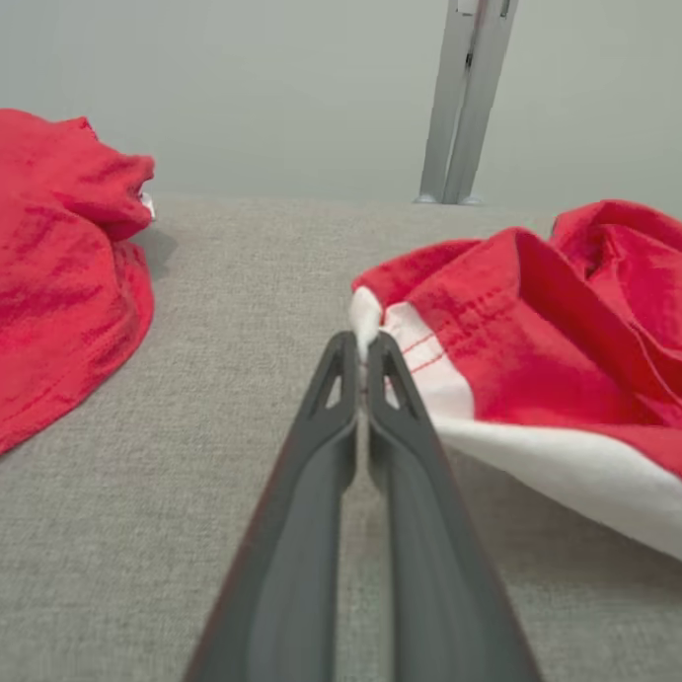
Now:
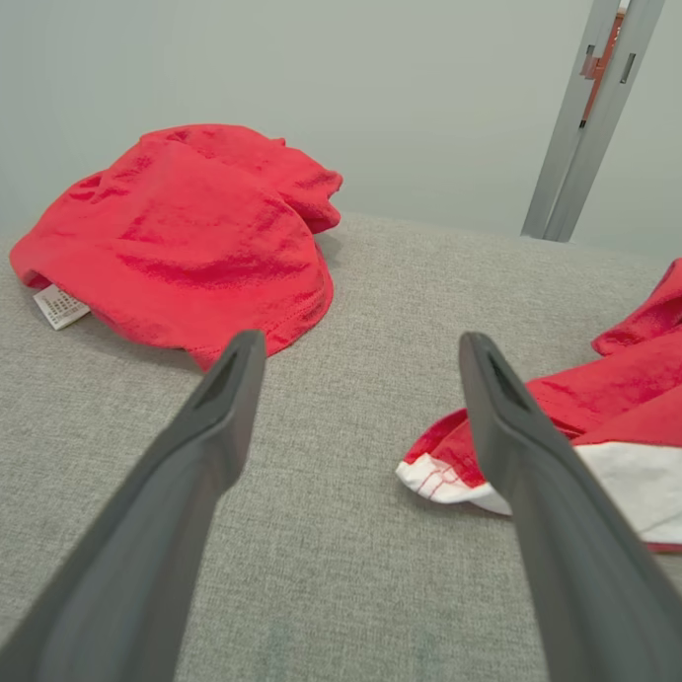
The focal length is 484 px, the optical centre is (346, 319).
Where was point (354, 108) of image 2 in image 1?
[213, 70]
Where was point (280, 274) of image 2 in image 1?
[61, 307]
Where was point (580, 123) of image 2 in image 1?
[466, 60]
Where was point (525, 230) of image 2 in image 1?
[424, 191]
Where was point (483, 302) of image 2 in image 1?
[346, 299]
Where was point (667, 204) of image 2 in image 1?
[564, 146]
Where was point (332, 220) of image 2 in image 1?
[139, 220]
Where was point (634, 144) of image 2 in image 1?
[523, 84]
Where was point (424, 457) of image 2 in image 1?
hidden
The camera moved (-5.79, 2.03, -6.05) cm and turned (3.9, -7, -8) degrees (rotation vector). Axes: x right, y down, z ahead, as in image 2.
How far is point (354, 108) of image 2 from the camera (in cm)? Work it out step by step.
In image 1: (213, 70)
Lens distortion: small
Without the rotation = (213, 70) rotated by (-3.9, 7, 8) degrees = (309, 104)
Shift in x = 309 − 354 = -45 px
Pixels from centre = 309 − 346 = -37 px
Depth = (focal length × move right − pixels from centre × move ahead) / shift = (484 × (-5.79) − (-37) × (-6.05)) / (-45) = (-2802.36 − 223.85) / (-45) = -3026.21 / (-45) = 67.2 cm
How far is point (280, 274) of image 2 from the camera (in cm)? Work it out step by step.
In image 1: (61, 307)
Lens distortion: small
Without the rotation = (61, 307) rotated by (-3.9, 7, 8) degrees = (138, 306)
Shift in x = 138 − 280 = -142 px
Pixels from centre = 138 − 346 = -208 px
Depth = (focal length × move right − pixels from centre × move ahead) / shift = (484 × (-5.79) − (-208) × (-6.05)) / (-142) = (-2802.36 − 1258.4) / (-142) = -4060.76 / (-142) = 28.6 cm
